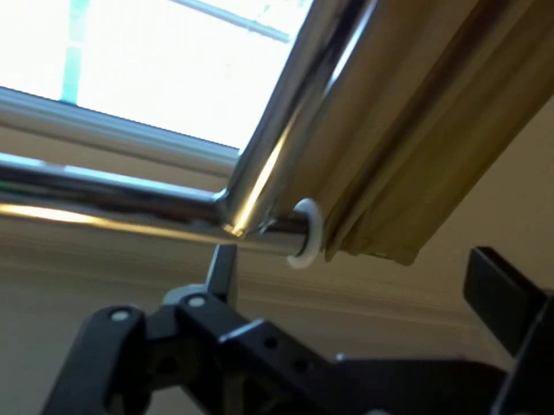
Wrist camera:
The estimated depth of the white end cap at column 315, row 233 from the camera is 22 cm.
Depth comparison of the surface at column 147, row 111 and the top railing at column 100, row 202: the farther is the surface at column 147, row 111.
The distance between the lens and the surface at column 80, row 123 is 115 cm.
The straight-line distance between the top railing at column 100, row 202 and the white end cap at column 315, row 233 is 10 cm.
